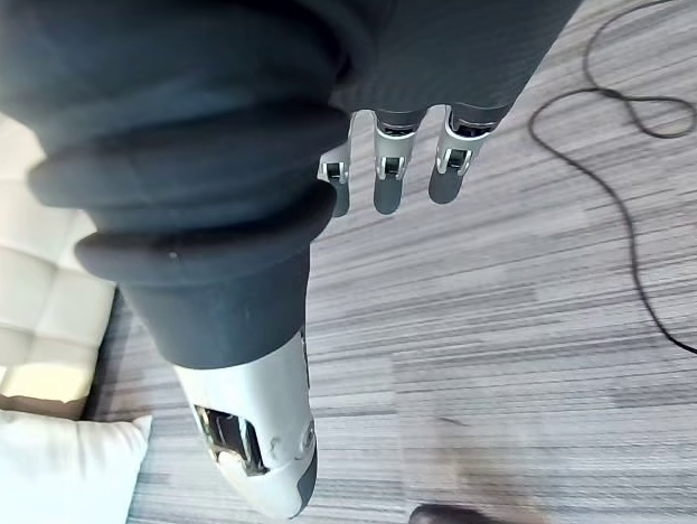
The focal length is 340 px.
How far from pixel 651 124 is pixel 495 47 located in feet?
2.335

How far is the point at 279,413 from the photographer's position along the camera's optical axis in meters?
0.070

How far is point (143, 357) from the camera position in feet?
3.044

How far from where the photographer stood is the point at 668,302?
47.0 cm

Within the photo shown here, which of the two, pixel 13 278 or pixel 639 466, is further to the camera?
pixel 13 278

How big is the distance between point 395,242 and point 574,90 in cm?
43.3

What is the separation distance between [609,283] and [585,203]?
0.141 m

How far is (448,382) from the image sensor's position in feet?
1.794

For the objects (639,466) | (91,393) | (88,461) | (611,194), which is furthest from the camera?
(91,393)

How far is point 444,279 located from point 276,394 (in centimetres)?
58.6

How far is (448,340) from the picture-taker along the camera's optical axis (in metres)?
0.573

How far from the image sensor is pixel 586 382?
473 millimetres

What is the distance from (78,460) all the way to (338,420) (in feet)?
1.888

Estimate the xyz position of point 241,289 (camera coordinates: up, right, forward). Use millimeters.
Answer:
(-4, -17, 53)

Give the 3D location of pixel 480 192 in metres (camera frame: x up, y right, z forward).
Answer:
(0.133, 0.251, 0.661)

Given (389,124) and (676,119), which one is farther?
(676,119)

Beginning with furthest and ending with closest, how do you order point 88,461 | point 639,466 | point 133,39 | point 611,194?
1. point 88,461
2. point 611,194
3. point 639,466
4. point 133,39

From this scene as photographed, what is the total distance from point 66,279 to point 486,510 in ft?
3.608

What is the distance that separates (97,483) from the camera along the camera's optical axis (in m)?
0.677

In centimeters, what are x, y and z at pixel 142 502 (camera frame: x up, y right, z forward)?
(-55.2, -47.3, 73.5)

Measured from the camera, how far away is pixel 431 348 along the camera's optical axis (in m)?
0.580

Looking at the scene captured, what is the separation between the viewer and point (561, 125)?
2.110 feet

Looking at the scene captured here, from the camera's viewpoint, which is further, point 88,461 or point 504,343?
point 88,461
